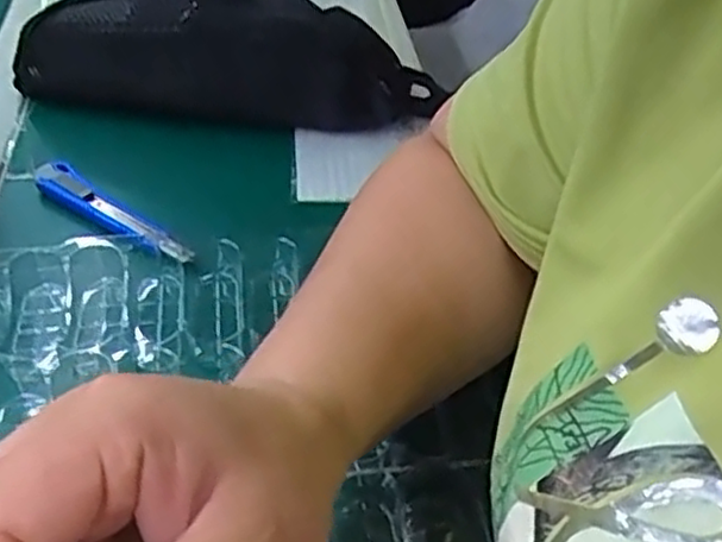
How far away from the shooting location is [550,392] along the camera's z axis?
248 millimetres

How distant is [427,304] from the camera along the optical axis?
1.008 feet

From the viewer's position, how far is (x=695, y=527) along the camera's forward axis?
0.694 feet

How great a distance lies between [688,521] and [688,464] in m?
0.01

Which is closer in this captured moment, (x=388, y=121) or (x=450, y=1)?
(x=388, y=121)

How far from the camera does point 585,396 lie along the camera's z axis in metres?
0.24

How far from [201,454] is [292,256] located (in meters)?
0.26

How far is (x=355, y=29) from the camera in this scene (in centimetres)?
58.8

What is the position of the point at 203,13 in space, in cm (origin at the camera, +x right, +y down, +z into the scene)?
(-10.6, -17.3, 55.8)

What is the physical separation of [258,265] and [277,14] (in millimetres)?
218

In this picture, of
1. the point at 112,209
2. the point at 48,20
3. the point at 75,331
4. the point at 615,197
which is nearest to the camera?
the point at 615,197

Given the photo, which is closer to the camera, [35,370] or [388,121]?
[35,370]

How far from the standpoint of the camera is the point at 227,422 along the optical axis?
0.715ft

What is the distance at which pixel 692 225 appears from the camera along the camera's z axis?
21.5 cm

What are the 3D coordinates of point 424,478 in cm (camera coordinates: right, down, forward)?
(2.8, 9.2, 35.9)

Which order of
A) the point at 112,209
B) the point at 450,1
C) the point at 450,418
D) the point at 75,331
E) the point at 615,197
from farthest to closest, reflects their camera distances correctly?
1. the point at 450,1
2. the point at 112,209
3. the point at 75,331
4. the point at 450,418
5. the point at 615,197

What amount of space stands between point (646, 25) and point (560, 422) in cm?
11.6

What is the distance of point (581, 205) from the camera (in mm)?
273

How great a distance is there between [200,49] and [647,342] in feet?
1.37

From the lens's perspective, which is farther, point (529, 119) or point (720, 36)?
point (529, 119)

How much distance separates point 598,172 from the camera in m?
0.26

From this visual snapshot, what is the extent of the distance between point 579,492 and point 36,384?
0.28 metres

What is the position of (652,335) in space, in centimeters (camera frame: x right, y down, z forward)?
(8.0, 1.8, 22.5)
